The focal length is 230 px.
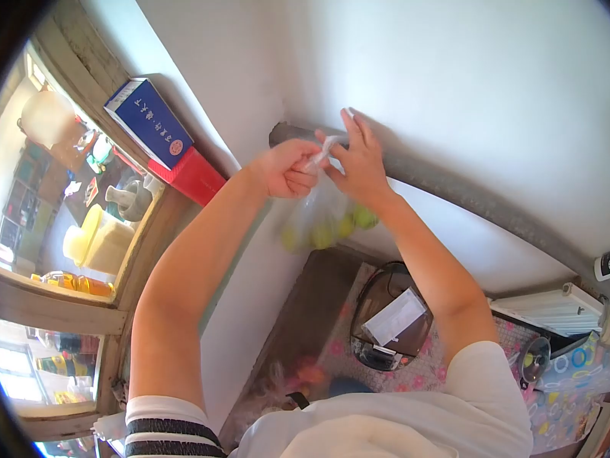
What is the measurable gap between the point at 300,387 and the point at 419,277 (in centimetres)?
127.5

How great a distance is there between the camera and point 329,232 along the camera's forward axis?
0.556 m

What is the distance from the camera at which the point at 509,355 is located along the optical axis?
0.656m

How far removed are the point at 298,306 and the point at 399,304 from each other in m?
0.743

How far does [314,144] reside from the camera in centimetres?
33.7

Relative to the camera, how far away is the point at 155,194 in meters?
0.469

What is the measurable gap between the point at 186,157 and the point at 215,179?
0.281 ft

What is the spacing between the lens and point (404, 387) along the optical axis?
0.741 meters

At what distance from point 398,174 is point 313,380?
133.2 centimetres

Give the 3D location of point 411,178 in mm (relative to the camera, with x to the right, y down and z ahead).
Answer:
(179, -88, 363)

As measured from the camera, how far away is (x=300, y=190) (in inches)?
13.54

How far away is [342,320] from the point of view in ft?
2.849

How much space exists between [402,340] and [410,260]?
0.444 m

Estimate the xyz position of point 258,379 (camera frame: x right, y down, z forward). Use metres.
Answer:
(-0.312, 0.928, 1.222)

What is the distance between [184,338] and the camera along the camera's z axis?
0.688 ft

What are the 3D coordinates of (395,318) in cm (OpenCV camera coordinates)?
(27.6, 27.8, 64.5)

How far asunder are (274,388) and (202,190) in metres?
1.294

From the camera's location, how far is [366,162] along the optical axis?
34.1 centimetres
